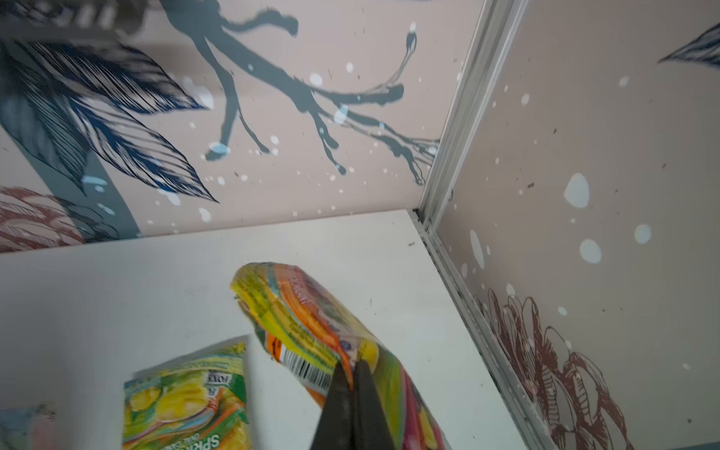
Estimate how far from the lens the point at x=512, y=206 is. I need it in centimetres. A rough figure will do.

About 40 cm.

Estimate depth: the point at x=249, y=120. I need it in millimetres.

Estimated at 415 mm.

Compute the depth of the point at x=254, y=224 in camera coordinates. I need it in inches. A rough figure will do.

Maybe 21 in.

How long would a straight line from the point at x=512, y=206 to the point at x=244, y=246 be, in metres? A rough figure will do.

0.44 m or so.

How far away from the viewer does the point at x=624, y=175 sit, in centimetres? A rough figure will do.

Looks like 26 cm.

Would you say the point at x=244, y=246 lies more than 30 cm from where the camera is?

Yes

